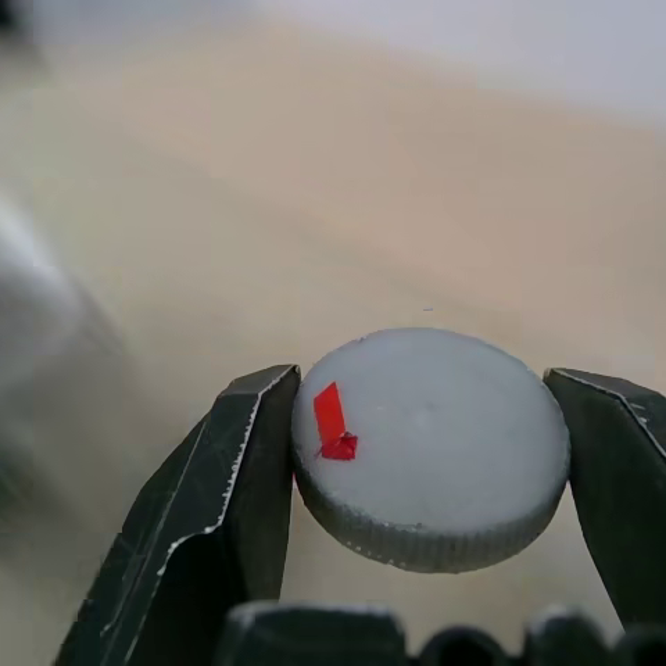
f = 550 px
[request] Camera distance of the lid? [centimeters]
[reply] 8.2 cm
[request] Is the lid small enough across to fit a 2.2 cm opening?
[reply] No
